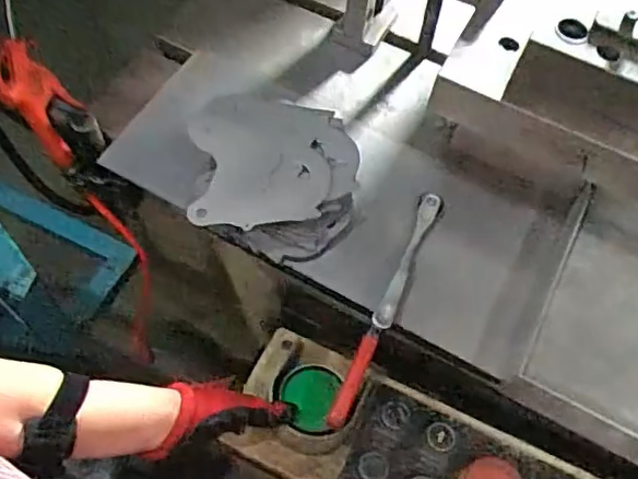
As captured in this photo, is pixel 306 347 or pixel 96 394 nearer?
pixel 96 394

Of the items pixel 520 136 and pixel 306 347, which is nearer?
pixel 520 136

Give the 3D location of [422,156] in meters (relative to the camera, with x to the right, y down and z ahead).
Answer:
(0.120, -0.096, 0.739)

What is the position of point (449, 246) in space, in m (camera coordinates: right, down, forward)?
(0.150, 0.008, 0.728)

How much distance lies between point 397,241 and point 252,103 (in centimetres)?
23.0

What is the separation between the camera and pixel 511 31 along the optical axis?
1.990ft

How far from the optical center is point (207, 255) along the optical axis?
3.235 ft

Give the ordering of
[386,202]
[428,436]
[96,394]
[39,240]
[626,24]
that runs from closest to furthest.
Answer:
[96,394], [626,24], [428,436], [386,202], [39,240]

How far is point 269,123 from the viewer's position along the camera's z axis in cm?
66.7

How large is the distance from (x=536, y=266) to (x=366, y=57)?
0.325m

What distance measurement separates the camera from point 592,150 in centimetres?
57.6

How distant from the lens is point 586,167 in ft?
1.974

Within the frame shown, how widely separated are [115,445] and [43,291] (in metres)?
0.371

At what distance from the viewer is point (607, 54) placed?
0.542 metres

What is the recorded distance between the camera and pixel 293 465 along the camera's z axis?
24.78 inches

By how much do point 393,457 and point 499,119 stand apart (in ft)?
1.131

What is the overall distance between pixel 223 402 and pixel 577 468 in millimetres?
376

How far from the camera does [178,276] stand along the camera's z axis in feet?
3.482

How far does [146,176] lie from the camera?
0.673 m

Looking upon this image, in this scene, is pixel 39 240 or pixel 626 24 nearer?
pixel 626 24

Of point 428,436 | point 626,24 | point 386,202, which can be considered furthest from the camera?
point 386,202

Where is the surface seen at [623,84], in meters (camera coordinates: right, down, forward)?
(0.259, -0.132, 0.542)

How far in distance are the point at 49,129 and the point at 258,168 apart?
23.9 cm
